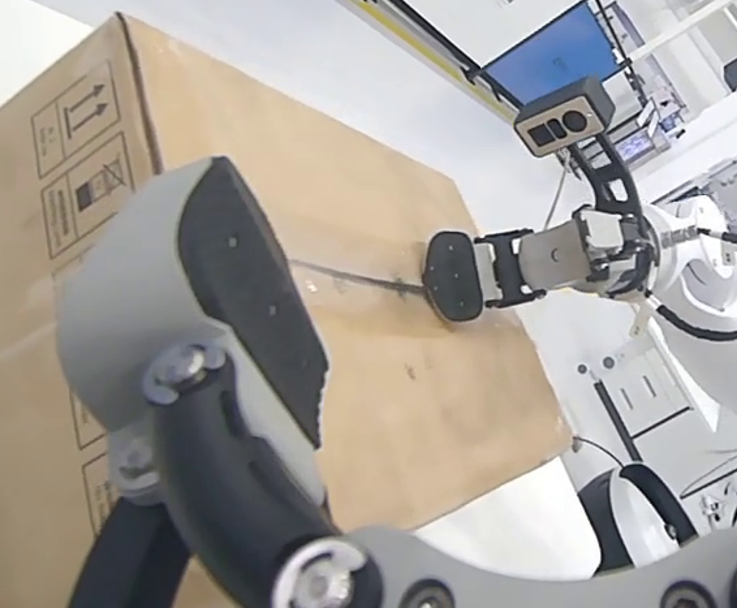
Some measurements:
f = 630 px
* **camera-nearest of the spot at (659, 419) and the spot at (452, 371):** The spot at (452, 371)
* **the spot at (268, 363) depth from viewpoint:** 4.1 in
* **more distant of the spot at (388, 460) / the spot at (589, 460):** The spot at (589, 460)
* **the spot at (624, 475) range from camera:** 79.8 in
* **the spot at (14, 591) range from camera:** 11.1 in
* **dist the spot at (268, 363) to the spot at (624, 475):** 85.4 in
